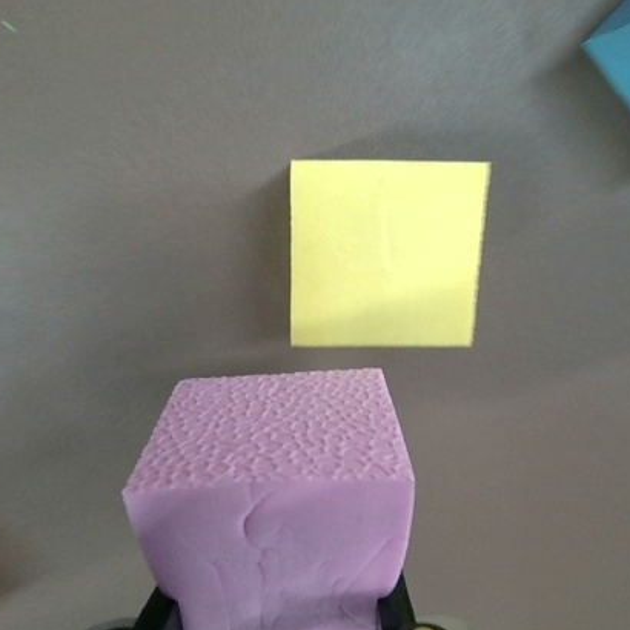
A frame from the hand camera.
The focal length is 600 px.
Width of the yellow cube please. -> Edge to edge, the yellow cube spans 5.9 centimeters.
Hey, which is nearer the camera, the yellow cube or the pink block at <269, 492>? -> Checking the yellow cube against the pink block at <269, 492>, the one with less depth is the pink block.
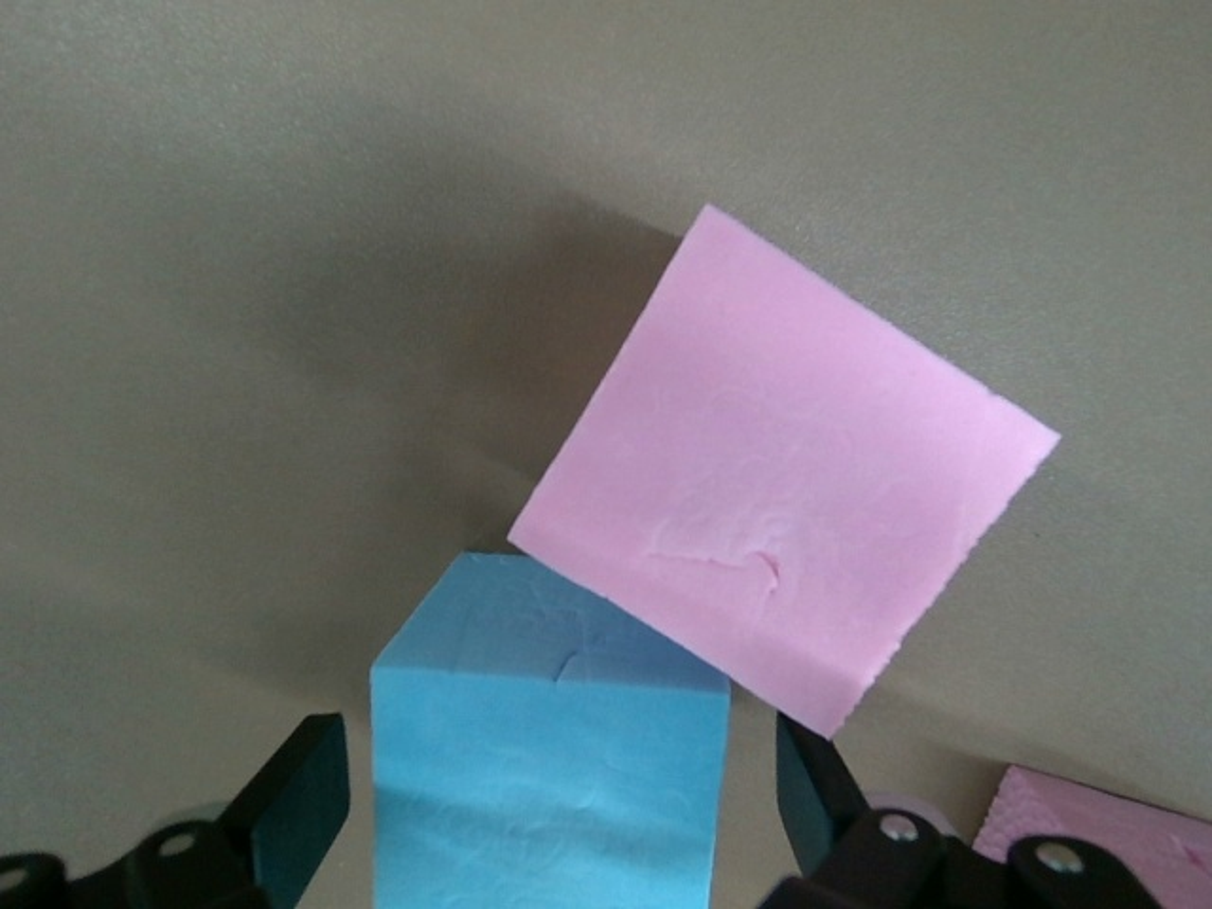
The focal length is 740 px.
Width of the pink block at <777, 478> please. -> Edge to edge, the pink block at <777, 478> spans 6.0 centimeters.
